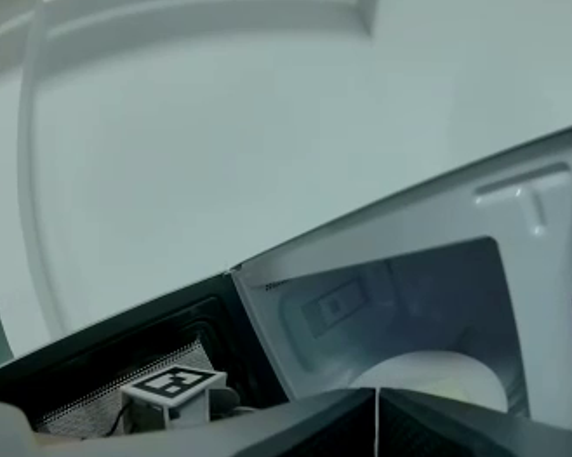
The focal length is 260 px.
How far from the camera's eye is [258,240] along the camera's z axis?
1.855 feet

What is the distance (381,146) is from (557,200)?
2.208 ft

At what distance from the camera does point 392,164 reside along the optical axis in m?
0.670

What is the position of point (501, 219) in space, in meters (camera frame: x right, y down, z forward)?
(0.080, -0.006, 0.078)

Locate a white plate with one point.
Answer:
(426,377)

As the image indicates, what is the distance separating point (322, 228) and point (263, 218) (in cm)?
41.6

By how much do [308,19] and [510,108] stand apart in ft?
2.083

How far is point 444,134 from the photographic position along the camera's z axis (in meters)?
0.547

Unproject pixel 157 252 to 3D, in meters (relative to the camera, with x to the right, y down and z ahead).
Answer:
(-0.251, 0.042, 0.523)

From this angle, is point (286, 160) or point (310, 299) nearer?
point (310, 299)

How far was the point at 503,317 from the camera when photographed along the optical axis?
0.253 meters

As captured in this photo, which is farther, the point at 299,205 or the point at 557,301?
the point at 299,205

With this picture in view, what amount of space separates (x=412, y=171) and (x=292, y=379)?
0.610 metres

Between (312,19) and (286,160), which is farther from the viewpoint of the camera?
(312,19)

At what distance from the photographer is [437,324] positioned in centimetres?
36.2

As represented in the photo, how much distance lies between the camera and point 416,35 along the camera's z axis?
1.843 ft

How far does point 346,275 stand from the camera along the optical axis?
16.43 inches

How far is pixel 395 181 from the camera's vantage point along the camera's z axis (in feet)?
2.173
